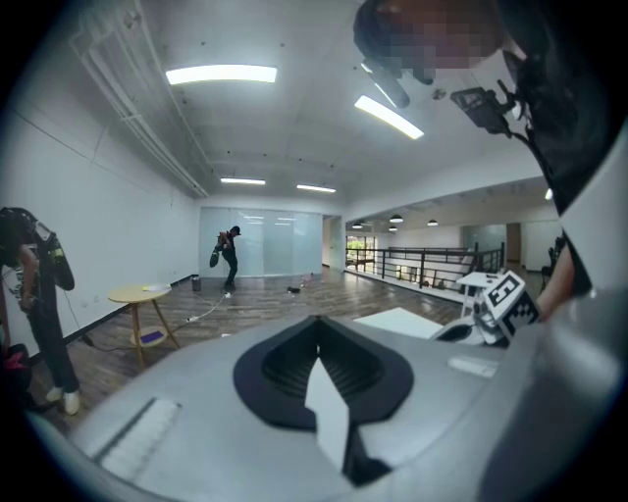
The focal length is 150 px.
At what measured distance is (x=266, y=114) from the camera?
212.3 cm

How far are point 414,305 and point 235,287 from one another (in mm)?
3702

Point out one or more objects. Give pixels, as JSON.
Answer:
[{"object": "small round side table", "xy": [136, 295]}]

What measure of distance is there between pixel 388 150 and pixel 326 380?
13.984ft

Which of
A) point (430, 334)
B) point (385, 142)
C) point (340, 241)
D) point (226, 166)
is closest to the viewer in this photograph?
point (430, 334)

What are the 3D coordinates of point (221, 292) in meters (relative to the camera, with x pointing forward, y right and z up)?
(2.738, -1.968, -0.959)

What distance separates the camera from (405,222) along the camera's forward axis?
14.696ft

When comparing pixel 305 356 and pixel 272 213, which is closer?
pixel 305 356

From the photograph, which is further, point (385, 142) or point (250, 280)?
point (250, 280)

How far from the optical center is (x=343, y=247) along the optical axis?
17.391ft

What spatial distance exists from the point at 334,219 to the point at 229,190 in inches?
151.40

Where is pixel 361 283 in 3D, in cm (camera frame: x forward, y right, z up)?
(376.7, 121.4, -97.7)

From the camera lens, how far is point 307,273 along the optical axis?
496.1 cm

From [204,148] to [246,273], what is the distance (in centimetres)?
359.8

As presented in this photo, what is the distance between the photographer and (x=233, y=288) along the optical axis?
10.017 feet

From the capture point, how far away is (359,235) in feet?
17.00

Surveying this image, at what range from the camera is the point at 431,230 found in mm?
3893

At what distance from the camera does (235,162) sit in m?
3.26
